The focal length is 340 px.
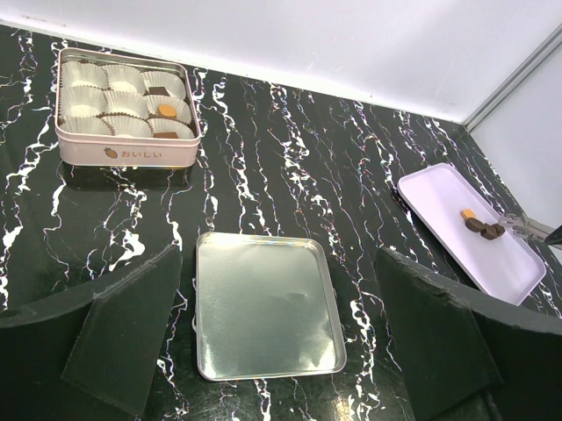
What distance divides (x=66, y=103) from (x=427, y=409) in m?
0.552

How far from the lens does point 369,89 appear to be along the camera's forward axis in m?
0.844

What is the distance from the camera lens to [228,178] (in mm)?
540

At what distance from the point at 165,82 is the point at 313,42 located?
0.328 metres

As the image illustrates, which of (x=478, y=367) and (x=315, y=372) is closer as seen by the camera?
(x=478, y=367)

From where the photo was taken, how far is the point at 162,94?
563 millimetres

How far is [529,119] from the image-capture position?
0.868 m

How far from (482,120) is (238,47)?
0.729 m

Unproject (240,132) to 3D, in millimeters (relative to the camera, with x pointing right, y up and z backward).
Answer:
(-75, 147, -613)

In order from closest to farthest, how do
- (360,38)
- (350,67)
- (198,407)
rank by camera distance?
(198,407), (360,38), (350,67)

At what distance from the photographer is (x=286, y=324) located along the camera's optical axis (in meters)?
0.432

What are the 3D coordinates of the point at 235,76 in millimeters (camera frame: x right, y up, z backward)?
(-97, 285, -709)

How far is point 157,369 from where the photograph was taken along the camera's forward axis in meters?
0.352

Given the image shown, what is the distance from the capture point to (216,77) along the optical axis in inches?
26.88

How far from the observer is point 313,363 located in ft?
1.361

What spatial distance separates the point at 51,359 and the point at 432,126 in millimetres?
983

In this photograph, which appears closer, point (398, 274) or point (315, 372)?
point (398, 274)
